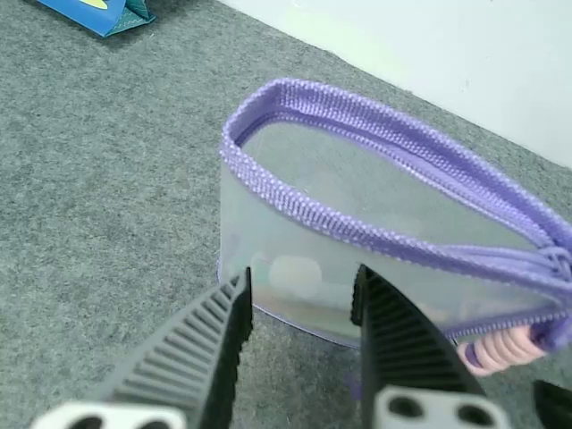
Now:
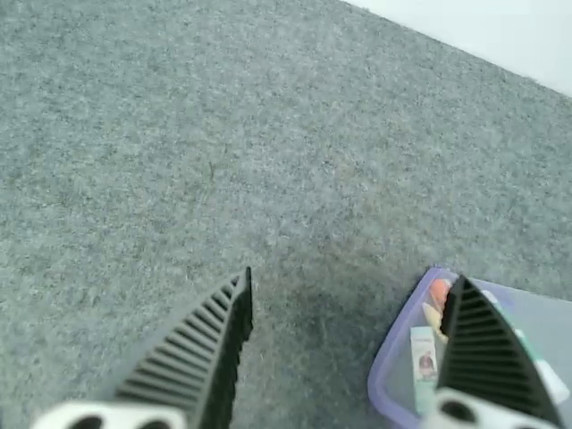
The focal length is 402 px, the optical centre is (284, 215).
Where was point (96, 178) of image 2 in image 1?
[144, 216]
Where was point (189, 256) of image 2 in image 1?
hidden
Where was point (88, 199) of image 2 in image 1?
[133, 235]
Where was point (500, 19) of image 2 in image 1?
[540, 110]
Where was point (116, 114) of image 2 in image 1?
[171, 160]
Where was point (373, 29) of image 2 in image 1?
[415, 110]
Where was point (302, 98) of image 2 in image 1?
[345, 164]
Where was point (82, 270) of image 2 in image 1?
[117, 304]
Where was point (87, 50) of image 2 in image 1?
[152, 102]
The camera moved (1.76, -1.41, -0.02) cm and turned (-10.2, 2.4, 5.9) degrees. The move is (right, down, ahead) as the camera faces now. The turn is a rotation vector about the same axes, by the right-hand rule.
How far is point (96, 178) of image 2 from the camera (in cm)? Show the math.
Same point in image 1: (144, 216)
Lens distortion: small
Corrected for the turn = (144, 216) rotated by (10.2, -2.4, -5.9) degrees = (120, 159)
Shift in x = 120 - 96 = 24 px
Pixels from centre = 120 - 284 = -164 px
Depth = (focal length * move right - pixels from centre * move ahead) / shift = (402 * 1.76 - (-164) * (-0.02)) / 24 = (707.52 - 3.28) / 24 = 704.24 / 24 = 29.3 cm
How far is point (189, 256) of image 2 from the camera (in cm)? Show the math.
Same point in image 1: hidden, so can't triangulate
Depth ~ 29.6 cm
